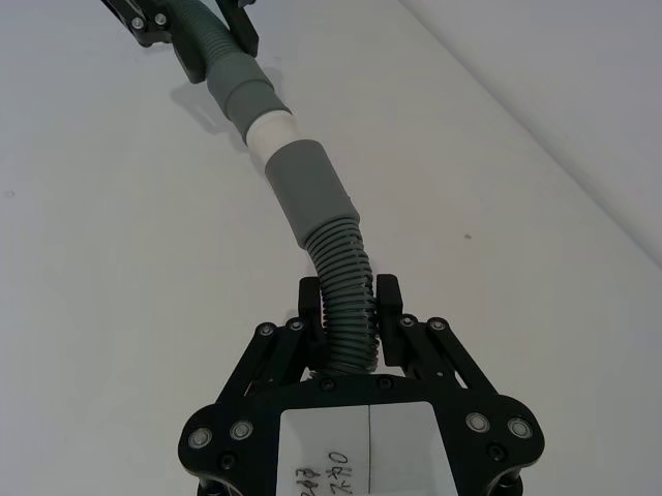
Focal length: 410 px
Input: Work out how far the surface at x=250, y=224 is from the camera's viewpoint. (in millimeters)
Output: Looks like 251 millimeters.
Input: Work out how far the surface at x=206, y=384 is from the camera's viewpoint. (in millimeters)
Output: Looks like 198 millimeters.
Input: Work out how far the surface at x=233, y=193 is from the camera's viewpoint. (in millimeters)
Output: Looks like 261 millimeters.
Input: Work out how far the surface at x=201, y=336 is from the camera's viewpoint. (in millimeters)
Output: Looks like 210 millimeters.
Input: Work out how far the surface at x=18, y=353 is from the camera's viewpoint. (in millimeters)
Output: Looks like 193 millimeters.
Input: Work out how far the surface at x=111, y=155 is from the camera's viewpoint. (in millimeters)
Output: Looks like 262 millimeters.
